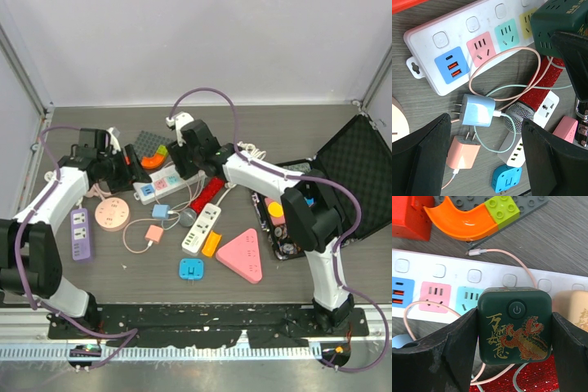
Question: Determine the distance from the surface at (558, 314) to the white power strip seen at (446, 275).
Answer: about 13.9 cm

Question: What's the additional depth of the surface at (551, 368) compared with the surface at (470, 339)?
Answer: about 7.8 cm

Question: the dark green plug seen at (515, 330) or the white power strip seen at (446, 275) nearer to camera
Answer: the dark green plug

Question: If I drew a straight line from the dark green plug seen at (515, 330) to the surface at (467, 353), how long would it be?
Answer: about 3.7 cm

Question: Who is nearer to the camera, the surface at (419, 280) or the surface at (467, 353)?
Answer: the surface at (467, 353)

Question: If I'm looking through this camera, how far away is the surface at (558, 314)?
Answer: about 12.7 cm

